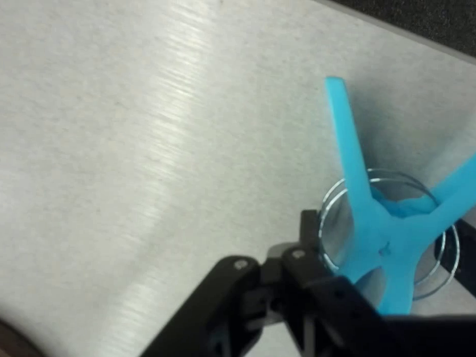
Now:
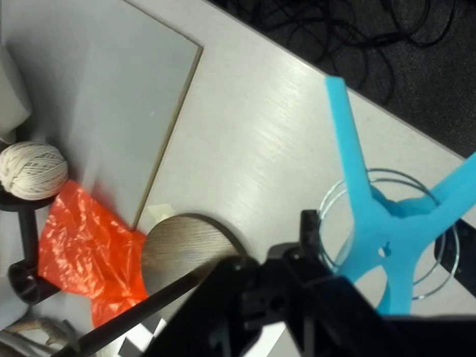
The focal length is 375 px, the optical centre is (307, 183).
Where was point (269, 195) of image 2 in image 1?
[58, 229]
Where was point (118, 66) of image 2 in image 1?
out of view
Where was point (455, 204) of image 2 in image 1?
moved
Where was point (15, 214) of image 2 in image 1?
out of view
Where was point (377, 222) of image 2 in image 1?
moved
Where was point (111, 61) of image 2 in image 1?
out of view
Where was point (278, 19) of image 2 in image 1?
out of view
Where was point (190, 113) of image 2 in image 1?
out of view
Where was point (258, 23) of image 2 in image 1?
out of view
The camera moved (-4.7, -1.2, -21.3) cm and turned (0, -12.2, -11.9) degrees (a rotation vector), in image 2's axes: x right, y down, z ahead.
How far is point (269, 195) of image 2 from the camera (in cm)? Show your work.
In image 1: (58, 229)
Lens distortion: small
Corrected for the turn = (58, 229) rotated by (0, 12.2, 11.9) degrees = (156, 185)
Disparity in x = 156 - 269 = -113 px
Pixels from centre = 156 - 307 = -151 px
Depth = (focal length * move right - pixels from centre * move ahead) / disparity = (375 * (-4.7) - (-151) * (-21.3)) / (-113) = (-1762.5 - 3216.3) / (-113) = -4978.8 / (-113) = 44.1 cm
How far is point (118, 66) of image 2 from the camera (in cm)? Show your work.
In image 1: out of view, so can't triangulate
Depth ~ 48.7 cm
